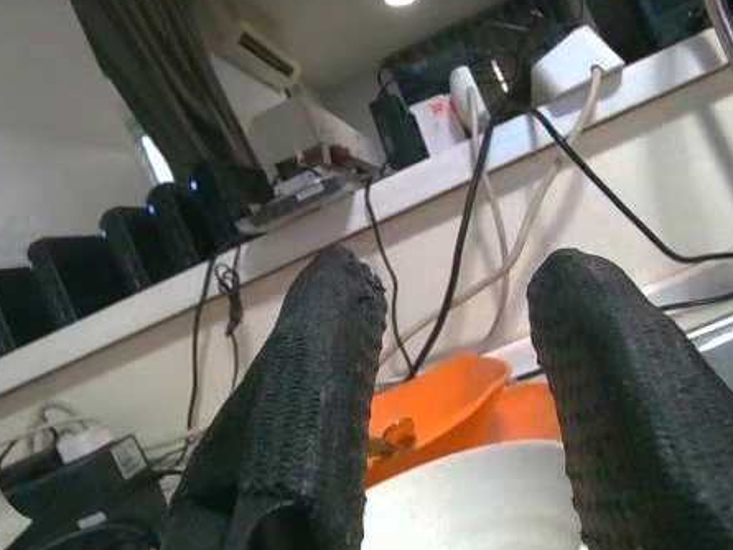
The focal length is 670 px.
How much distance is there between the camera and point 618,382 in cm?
7.0

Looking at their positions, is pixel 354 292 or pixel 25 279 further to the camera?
pixel 25 279

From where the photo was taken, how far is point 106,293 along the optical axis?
836mm

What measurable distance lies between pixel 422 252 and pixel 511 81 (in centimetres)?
19.8

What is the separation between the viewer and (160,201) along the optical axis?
30.85 inches

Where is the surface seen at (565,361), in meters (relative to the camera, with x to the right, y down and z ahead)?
(0.026, 0.011, 0.085)

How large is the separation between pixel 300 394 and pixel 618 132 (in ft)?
2.089

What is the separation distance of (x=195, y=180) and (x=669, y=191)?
513 mm

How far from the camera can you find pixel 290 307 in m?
0.088

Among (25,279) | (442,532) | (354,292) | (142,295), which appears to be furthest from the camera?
(25,279)

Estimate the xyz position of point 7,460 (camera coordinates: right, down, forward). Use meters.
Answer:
(-0.379, 0.195, 0.733)

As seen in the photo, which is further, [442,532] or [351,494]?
[442,532]

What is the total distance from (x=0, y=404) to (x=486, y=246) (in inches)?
23.55

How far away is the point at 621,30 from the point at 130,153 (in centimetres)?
112.8

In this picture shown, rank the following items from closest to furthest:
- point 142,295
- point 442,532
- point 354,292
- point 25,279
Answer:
point 354,292 < point 442,532 < point 142,295 < point 25,279

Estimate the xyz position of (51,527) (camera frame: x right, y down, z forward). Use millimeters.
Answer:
(-291, 234, 644)

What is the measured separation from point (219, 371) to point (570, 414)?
2.231ft

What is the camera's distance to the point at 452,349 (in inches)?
27.02

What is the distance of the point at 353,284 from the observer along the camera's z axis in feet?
0.309

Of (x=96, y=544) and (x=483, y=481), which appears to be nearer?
(x=483, y=481)

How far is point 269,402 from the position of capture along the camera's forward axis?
6.8 centimetres

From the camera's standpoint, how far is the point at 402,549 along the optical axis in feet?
1.014

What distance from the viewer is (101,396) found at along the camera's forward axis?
780mm
